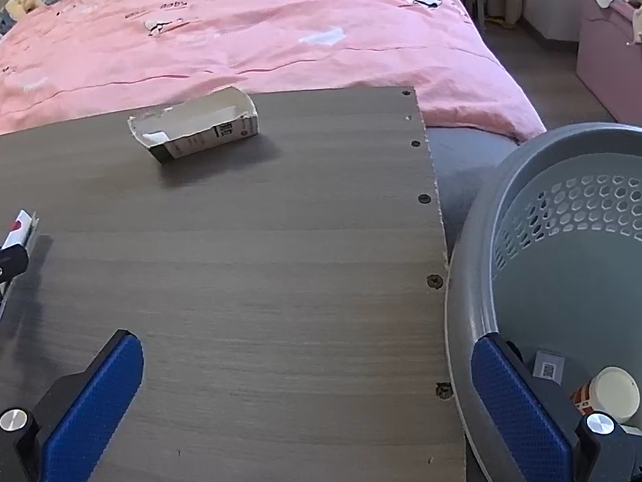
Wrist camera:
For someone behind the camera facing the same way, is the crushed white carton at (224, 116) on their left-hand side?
yes

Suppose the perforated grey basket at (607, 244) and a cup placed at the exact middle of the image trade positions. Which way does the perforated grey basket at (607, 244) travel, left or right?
left

